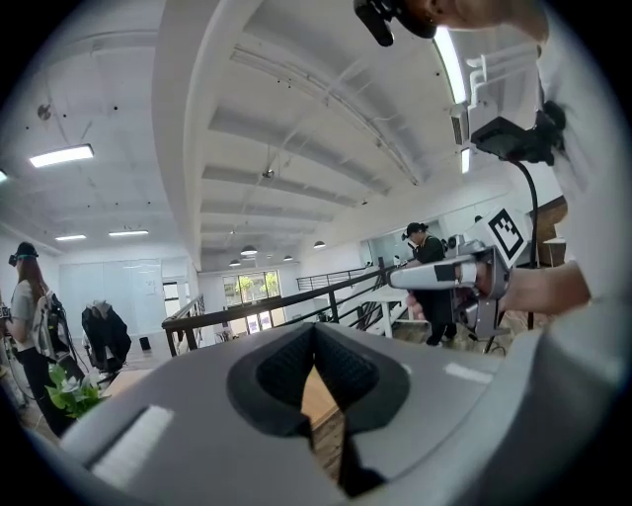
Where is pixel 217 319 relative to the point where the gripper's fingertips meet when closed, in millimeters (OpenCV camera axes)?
(-648, 413, 748)

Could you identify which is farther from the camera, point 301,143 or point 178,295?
point 178,295

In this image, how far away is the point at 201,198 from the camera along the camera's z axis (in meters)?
3.23

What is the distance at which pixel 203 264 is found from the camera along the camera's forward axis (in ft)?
16.90

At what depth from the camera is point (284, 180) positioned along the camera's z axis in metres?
3.49

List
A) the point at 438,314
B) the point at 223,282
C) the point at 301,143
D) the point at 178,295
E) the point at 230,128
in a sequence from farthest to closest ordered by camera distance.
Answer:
the point at 223,282 → the point at 178,295 → the point at 301,143 → the point at 230,128 → the point at 438,314

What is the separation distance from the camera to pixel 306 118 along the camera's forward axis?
1.86 meters

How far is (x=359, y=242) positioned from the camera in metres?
5.47

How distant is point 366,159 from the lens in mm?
3040

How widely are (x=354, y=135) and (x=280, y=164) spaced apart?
1.52 meters

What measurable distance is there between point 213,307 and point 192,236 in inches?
167.53

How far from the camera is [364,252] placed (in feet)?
17.87

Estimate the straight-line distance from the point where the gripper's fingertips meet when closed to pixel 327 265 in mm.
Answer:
5834

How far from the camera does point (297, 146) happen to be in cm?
234.8

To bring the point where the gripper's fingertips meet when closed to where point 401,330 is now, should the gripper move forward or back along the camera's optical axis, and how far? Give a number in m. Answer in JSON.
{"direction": "forward", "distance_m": 1.769}

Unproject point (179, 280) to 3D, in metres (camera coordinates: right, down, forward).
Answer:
(-4.131, 0.914, 3.679)

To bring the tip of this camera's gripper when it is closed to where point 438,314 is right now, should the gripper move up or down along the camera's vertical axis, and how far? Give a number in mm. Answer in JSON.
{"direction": "down", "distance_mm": 36}

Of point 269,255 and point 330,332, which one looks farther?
point 269,255

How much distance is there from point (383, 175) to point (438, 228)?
2525mm

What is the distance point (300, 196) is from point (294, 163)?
51.55 inches

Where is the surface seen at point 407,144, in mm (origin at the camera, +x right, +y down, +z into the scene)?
(2001, -2247, 2463)

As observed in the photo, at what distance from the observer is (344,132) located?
2239 millimetres

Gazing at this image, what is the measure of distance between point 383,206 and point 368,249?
1687 mm

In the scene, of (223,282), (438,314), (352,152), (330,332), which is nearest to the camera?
(330,332)

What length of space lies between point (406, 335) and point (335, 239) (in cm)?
451.0

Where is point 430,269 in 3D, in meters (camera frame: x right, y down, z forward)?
(0.132, 0.021, 0.143)

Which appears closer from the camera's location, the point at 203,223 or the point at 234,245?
the point at 203,223
